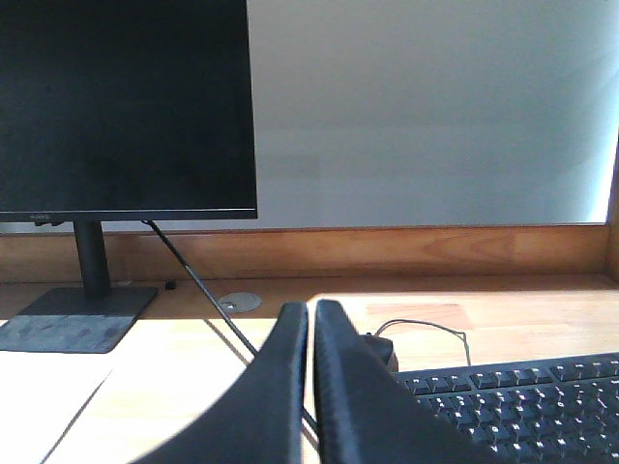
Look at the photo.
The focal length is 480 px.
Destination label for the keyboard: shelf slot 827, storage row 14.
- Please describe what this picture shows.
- The picture shows a wooden desk with a black monitor on a stand at the left, a black keyboard at the lower right, some dark cables, and blurred dark gripper fingers in the foreground.
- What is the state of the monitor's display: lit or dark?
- Dark, with no image visible.
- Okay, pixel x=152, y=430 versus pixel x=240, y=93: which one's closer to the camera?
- pixel x=152, y=430
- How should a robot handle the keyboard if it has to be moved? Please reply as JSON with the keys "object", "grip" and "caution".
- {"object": "keyboard", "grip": "hold it gently by its outer edges", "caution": "avoid pressing the keys and keep clear of nearby cables"}
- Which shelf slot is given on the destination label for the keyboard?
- The label gives shelf slot 827.
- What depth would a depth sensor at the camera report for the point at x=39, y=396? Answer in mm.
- 502 mm
